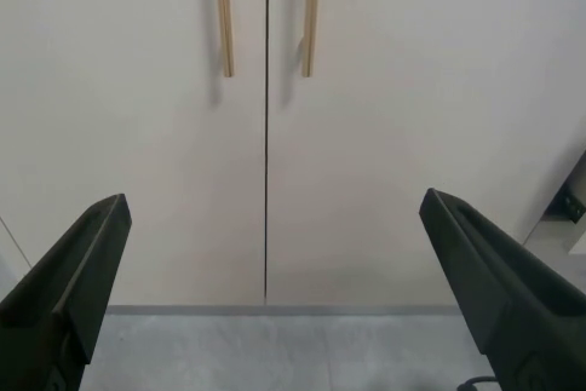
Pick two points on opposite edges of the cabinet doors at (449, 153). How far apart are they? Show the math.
Actual size ≈ 37.9 cm
Endpoints: (269, 153), (581, 153)
Size in pixels = 581 - 269 = 312 px
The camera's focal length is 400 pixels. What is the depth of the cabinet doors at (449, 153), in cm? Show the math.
Depth = focal length × actual size / size in pixels = 400 × 37.9 / 312 = 48.6 cm
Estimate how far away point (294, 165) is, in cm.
47.4
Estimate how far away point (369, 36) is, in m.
0.371
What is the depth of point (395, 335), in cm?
75.0
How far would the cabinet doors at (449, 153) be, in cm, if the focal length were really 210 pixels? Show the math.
Depth = focal length × actual size / size in pixels = 210 × 37.9 / 312 = 25.5 cm
